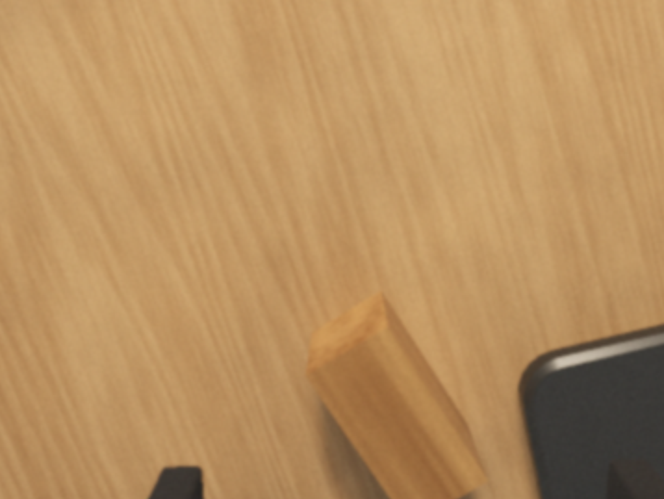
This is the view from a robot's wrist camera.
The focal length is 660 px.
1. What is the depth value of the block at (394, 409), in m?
That's 0.133 meters.
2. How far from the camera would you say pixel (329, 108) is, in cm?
Roughly 14.2 centimeters.
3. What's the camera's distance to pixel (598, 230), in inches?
Approximately 5.8 inches.
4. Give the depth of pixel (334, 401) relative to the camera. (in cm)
13.3 centimeters, roughly.
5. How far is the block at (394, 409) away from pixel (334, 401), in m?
That's roughly 0.012 meters.
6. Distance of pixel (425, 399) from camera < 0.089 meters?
nope
